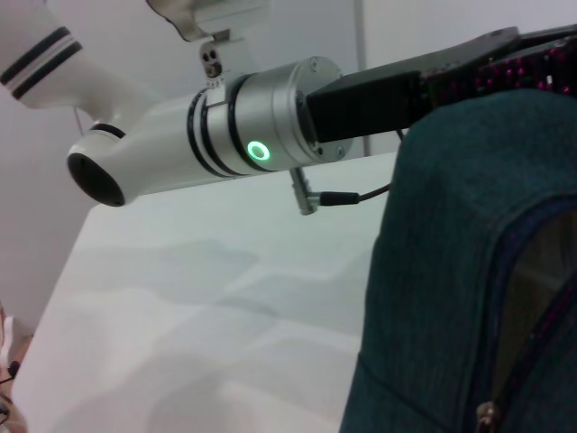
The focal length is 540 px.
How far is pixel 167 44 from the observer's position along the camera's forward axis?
3.497ft

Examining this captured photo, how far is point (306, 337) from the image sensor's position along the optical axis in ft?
1.274

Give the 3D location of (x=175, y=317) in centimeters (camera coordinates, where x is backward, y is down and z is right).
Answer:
(-43.0, 7.9, -9.4)

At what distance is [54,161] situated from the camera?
3.973ft

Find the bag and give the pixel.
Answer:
[451,271]

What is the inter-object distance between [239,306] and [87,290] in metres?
0.152

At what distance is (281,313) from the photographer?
16.43 inches

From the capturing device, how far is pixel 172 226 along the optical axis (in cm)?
57.8

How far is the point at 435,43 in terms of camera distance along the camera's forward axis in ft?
2.789

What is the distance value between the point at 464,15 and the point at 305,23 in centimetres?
39.9

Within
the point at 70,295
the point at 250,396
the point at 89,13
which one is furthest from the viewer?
the point at 89,13

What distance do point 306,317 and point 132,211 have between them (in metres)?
0.298

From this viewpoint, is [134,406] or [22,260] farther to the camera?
[22,260]

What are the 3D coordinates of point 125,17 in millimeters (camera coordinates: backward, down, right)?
(-1040, -377, -318)

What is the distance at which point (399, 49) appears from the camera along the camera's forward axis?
963 mm

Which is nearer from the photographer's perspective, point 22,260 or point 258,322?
point 258,322

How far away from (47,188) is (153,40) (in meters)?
0.440

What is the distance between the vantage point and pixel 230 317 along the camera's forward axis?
16.53 inches
